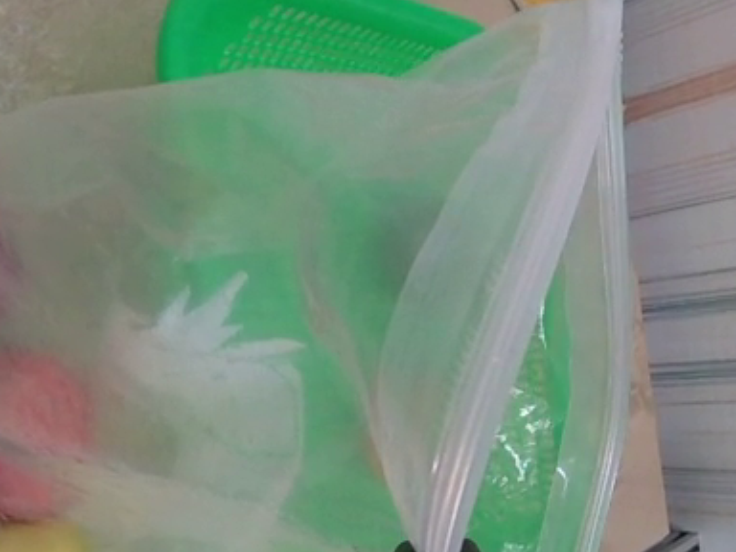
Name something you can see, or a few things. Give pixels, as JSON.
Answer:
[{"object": "zipper", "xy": [480, 361]}]

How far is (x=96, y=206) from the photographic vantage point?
1.115 feet

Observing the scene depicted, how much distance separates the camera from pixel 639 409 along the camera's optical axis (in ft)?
2.382

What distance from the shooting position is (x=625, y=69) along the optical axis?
0.826 meters

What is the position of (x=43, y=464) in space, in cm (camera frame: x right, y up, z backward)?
(-13.4, -7.8, -31.3)

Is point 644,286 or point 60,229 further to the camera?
point 644,286

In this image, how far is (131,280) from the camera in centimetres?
33.5

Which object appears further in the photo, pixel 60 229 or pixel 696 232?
pixel 696 232

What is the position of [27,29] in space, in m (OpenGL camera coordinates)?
(-0.161, 0.116, -0.371)

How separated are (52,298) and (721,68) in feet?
2.261

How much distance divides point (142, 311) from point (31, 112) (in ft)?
0.373

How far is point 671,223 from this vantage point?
79.2 centimetres

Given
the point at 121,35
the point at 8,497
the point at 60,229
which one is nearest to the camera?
the point at 8,497

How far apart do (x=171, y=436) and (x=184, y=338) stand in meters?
0.042

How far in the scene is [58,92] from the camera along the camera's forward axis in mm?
377

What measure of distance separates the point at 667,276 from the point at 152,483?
0.640 m

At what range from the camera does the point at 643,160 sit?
2.666ft

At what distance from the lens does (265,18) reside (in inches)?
14.82
